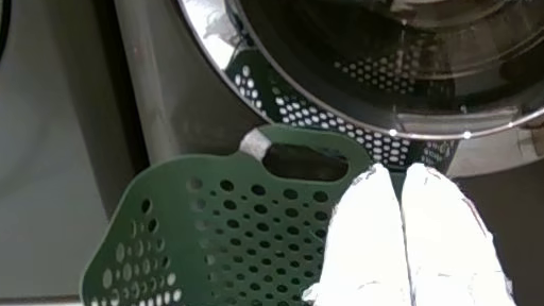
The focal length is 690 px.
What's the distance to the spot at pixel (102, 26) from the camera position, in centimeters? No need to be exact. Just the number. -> 81
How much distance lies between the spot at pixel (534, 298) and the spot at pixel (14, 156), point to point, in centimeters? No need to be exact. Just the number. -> 71
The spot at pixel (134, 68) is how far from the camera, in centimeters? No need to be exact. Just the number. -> 80
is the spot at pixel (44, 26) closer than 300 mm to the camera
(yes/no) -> No.
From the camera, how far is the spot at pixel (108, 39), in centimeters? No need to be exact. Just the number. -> 83
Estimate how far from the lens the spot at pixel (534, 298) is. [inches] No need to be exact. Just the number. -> 36
